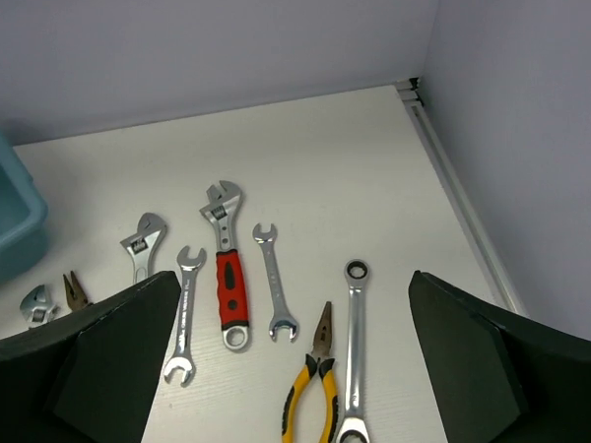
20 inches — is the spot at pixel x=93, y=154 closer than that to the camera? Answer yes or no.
No
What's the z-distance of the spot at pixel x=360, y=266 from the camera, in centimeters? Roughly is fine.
Approx. 50 centimeters
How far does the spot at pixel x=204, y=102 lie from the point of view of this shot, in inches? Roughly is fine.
Approx. 27 inches
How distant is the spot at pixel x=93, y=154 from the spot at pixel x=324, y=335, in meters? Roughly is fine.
Approx. 0.49 meters
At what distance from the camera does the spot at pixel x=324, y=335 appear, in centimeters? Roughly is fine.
Approx. 45 centimeters
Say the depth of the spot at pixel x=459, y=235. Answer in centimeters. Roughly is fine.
Approx. 52 centimeters
